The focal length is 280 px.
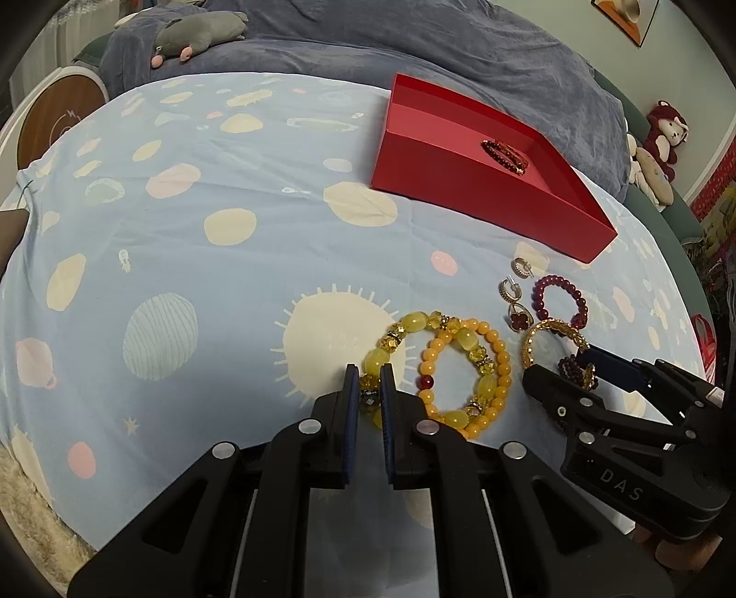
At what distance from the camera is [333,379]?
0.124m

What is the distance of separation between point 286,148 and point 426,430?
23.5 cm

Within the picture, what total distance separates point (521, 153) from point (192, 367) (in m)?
0.481

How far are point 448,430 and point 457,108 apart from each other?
0.413m

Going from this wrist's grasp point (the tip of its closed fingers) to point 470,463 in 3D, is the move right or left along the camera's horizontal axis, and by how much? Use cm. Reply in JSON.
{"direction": "right", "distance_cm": 2.5}

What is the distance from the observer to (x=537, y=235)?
216mm

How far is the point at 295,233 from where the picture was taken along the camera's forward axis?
164mm

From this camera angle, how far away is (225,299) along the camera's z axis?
0.432 feet

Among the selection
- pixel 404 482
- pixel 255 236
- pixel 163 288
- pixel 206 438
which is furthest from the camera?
pixel 255 236

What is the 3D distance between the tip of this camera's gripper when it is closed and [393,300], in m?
0.044

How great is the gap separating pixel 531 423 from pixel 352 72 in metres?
0.908

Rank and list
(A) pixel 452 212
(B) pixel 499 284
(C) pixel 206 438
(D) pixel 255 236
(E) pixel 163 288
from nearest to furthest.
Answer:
(C) pixel 206 438, (E) pixel 163 288, (D) pixel 255 236, (B) pixel 499 284, (A) pixel 452 212

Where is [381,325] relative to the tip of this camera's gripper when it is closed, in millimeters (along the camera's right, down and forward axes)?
(7, -21, 14)

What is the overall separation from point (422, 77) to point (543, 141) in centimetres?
59.6

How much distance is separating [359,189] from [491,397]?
165mm

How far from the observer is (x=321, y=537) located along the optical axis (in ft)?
0.278

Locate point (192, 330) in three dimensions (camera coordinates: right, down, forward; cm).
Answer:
(-8.6, 1.5, 11.9)

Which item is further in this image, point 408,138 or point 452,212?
point 452,212

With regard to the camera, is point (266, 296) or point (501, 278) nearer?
point (266, 296)

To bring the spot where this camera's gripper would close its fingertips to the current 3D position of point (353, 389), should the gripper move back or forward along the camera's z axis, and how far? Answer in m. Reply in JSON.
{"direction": "back", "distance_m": 0.030}

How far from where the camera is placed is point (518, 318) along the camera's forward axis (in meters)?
0.162

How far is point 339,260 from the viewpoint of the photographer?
0.160 meters

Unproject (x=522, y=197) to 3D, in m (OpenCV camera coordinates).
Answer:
(0.119, -0.079, 0.186)

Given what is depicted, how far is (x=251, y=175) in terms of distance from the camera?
0.608 feet

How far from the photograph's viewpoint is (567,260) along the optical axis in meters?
0.224

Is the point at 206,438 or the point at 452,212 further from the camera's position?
the point at 452,212

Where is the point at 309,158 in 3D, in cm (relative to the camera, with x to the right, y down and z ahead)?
(-4.9, -11.7, 21.1)
